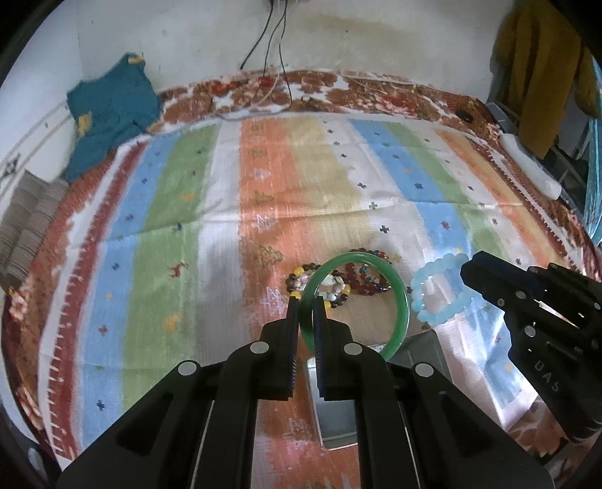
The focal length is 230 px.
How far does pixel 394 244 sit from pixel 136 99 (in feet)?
3.170

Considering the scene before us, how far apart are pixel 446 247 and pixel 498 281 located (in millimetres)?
291

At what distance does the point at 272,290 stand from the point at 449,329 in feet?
0.818

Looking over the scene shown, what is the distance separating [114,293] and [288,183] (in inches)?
14.24

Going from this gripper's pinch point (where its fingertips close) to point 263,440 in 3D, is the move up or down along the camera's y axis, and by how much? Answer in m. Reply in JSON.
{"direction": "down", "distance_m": 0.166}

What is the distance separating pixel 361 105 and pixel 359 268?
2.190ft

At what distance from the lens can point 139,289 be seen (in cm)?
27.3

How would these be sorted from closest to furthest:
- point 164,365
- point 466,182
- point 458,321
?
point 164,365, point 458,321, point 466,182

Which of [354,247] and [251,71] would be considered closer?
[354,247]

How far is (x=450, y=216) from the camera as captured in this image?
0.400m

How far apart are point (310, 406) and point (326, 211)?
291mm

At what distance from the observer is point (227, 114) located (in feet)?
1.947

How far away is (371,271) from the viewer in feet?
1.057

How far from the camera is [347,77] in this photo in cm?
75.1

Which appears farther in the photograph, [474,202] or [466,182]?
[466,182]

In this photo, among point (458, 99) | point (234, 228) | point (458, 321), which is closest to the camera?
point (458, 321)

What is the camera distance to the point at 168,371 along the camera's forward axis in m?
0.212

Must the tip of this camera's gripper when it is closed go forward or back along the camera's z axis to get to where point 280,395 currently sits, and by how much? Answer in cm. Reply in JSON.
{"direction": "back", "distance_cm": 6.8}

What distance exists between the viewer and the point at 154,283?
0.924 feet

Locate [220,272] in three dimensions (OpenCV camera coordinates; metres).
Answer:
(-0.116, 0.034, 0.300)

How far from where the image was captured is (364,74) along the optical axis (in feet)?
2.537

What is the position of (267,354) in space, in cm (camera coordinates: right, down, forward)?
(-1.3, 3.7, 7.3)

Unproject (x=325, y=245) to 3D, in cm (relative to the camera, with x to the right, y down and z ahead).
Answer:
(3.0, -0.4, 34.3)

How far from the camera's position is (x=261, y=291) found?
289 millimetres

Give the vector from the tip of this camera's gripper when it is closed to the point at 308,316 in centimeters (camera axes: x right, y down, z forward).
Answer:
(0.2, 0.1, -1.2)

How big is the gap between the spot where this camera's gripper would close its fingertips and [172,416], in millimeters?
96

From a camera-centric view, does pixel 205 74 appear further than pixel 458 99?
No
